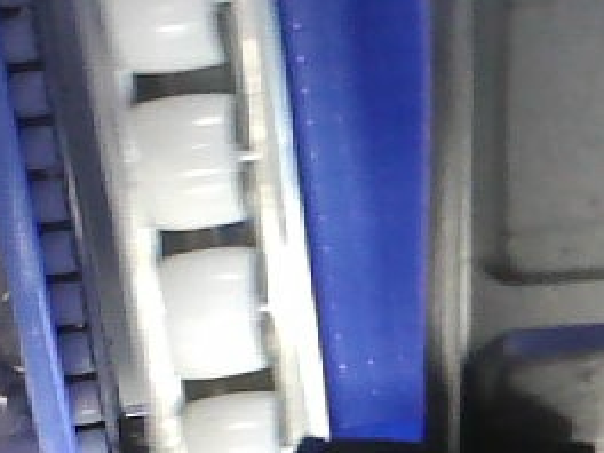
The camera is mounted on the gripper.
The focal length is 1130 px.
40 cm — is the spot at pixel column 204, row 191 closer than that to the camera?
Answer: Yes
Judging from the image, how far is the spot at pixel column 227, row 239 from the spot at pixel column 477, row 390? In centimetres, please. No need to be exact.
Answer: 14
Estimate the true distance between the spot at pixel column 204, row 191 and the spot at pixel column 582, row 163. In centimetres, please. No need to be exact.
Answer: 15
how far is it the spot at pixel column 449, row 321 to the spot at pixel column 479, row 239
In centimetres, please. No need to be exact.
Answer: 1
How far into the scene is the spot at pixel column 449, row 321, counting from the camera? In centimetres, please. No need to be exact.
Answer: 11
The spot at pixel column 477, row 390 and the spot at pixel column 227, row 239: which is further from the camera?
Answer: spot at pixel column 227, row 239
How far is the spot at pixel column 488, row 273 from me, looking through this camera? In centimetres, please. No need to be exact.
Answer: 11
